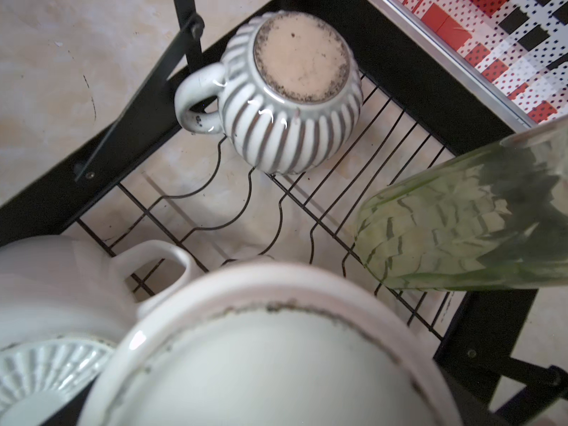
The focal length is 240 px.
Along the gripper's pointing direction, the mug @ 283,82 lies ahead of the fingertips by 9.3 cm.
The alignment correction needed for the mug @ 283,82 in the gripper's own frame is 0.9 cm to the right and 8.8 cm up.
